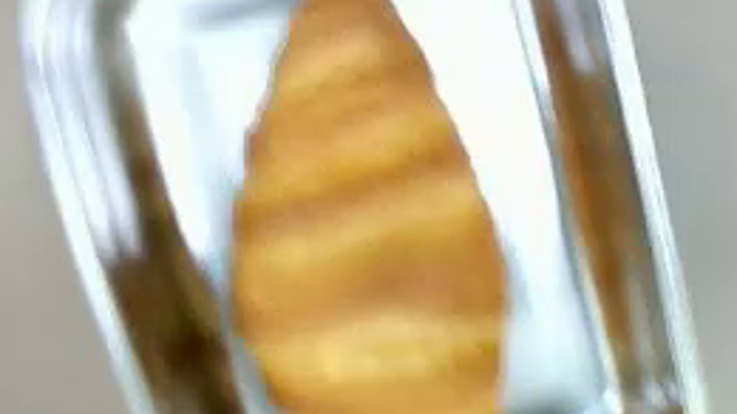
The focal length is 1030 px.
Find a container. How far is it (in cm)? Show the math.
Position in the image: (160, 4)
Edge pixels: (95, 306), (655, 173)
Size in pixels = √((655 − 95)² + (306 − 173)²) = 576 px
True size ≈ 13.0 cm
Distance = focal length × true size ÷ size in pixels = 1030 × 13.0 ÷ 576 = 23.2 cm
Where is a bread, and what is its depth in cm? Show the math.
Position in the image: (367, 262)
Edge pixels: (233, 259), (500, 259)
Size in pixels = 500 − 233 = 267 px
True size ≈ 6.4 cm
Distance = focal length × true size ÷ size in pixels = 1030 × 6.4 ÷ 267 = 24.7 cm
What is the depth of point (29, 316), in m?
0.269
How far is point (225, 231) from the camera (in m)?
0.268
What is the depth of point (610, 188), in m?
0.256
